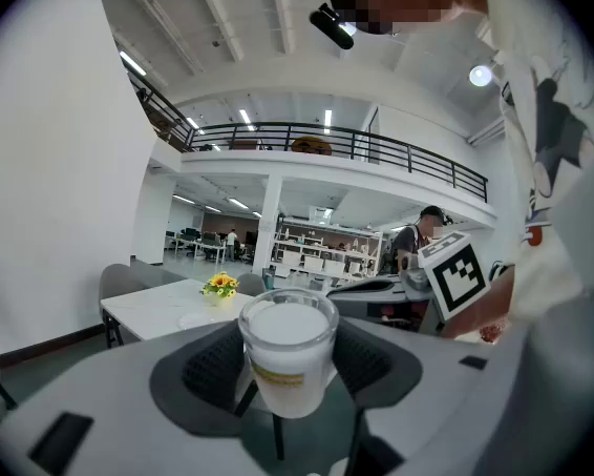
How much distance separates the camera from pixel (355, 254)?
About 278 cm
Depth reading at pixel (203, 167)?
About 296 cm
Is pixel (249, 164) or the cup at (288, 351) the nearer one?
The cup at (288, 351)
So how far away from us is pixel (417, 324) in this picture?
About 15 cm
In this picture, how far from the camera is pixel (176, 151)?
About 277 cm
what's the real distance the cup at (288, 351) to pixel (176, 151)
About 431 cm
